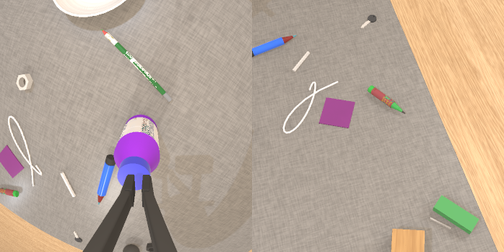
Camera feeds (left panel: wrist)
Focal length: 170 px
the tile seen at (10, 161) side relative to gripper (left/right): left
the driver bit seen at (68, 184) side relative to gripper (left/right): left
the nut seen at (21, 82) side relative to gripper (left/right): left
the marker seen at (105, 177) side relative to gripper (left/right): left
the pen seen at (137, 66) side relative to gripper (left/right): left
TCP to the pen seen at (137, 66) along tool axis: 0.136 meters
